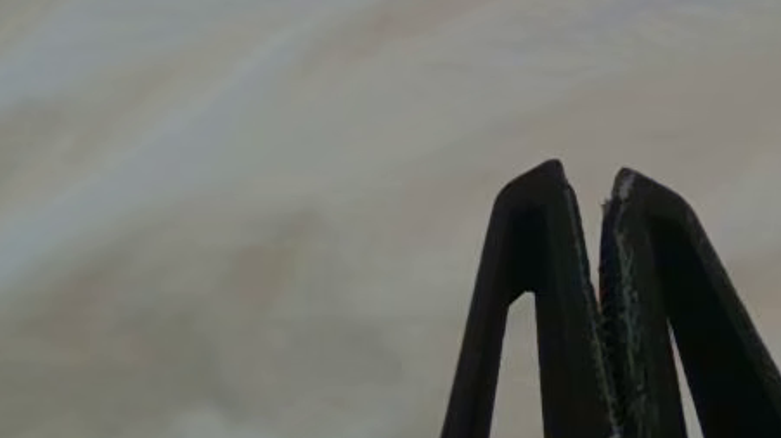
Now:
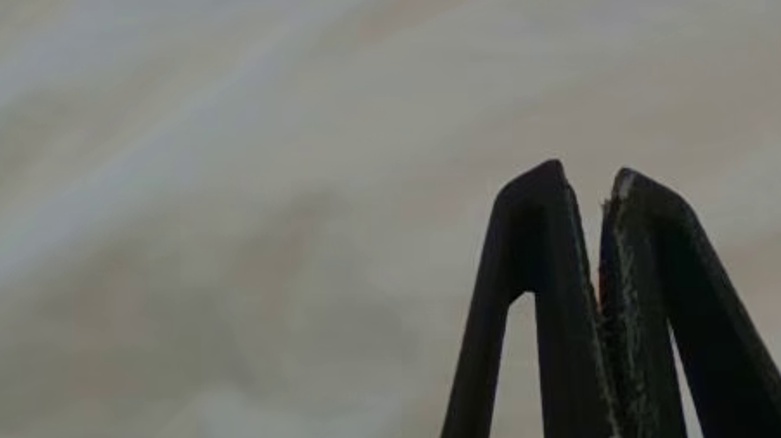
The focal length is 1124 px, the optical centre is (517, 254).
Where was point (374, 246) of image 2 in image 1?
[362, 263]
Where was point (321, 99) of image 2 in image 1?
[309, 112]
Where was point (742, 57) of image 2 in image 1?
[736, 74]
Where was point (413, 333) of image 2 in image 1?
[399, 351]
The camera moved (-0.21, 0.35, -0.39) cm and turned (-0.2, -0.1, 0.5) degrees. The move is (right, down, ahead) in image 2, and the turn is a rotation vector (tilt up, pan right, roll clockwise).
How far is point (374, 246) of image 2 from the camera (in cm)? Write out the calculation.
In image 1: (362, 263)
Lens distortion: small
Without the rotation = (362, 263) rotated by (0.2, 0.1, -0.5) degrees = (364, 260)
Parallax in y = 260 - 246 = 14 px
Pixels from centre = 260 - 254 = 6 px
Depth = (focal length * move down - pixels from centre * move ahead) / parallax = (1124 * 0.35 - 6 * (-0.39)) / 14 = (393.4 - (-2.34)) / 14 = 395.74 / 14 = 28.3 cm
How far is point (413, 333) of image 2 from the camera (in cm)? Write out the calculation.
In image 1: (399, 351)
Lens distortion: small
Without the rotation = (399, 351) rotated by (0.2, 0.1, -0.5) degrees = (402, 348)
Parallax in y = 348 - 333 = 15 px
Pixels from centre = 348 - 254 = 94 px
Depth = (focal length * move down - pixels from centre * move ahead) / parallax = (1124 * 0.35 - 94 * (-0.39)) / 15 = (393.4 - (-36.66)) / 15 = 430.06 / 15 = 28.7 cm
